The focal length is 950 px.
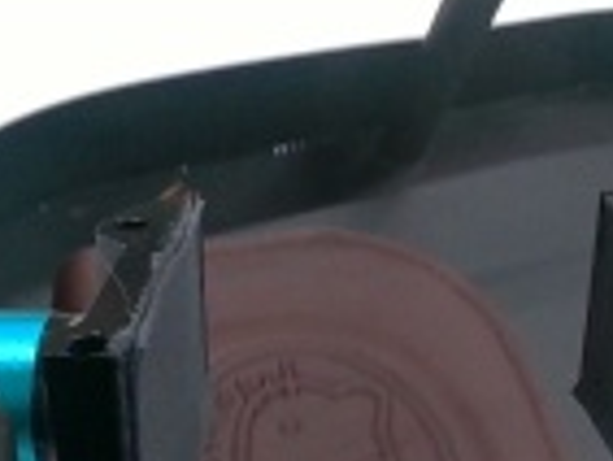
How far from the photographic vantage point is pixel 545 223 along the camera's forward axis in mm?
238

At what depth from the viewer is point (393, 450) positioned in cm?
15.2

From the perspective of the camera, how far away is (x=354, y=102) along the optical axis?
8.73 inches

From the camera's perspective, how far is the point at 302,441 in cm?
14.9

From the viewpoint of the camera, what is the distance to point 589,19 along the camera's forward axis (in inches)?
9.74

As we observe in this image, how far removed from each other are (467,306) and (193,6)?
0.459ft

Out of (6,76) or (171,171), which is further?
(6,76)

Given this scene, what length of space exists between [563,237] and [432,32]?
0.065 m

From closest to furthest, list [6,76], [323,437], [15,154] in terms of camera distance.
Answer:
[323,437]
[15,154]
[6,76]

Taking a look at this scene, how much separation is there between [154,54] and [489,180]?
0.095 m

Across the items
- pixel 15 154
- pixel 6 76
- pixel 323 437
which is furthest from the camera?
pixel 6 76

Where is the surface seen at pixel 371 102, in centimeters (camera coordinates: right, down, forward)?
(1.5, -3.0, 22.5)

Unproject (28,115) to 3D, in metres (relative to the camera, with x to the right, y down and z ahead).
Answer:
(-0.051, -0.021, 0.173)

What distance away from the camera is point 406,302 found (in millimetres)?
173

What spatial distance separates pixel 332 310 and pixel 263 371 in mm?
19

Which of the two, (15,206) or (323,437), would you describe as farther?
(15,206)

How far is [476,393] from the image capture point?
0.163m

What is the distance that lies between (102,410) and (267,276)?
9.3 centimetres

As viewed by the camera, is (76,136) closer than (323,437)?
No

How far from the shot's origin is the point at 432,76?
214mm

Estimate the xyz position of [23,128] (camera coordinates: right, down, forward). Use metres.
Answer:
(-0.052, -0.019, 0.175)

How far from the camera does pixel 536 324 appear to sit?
21.7cm
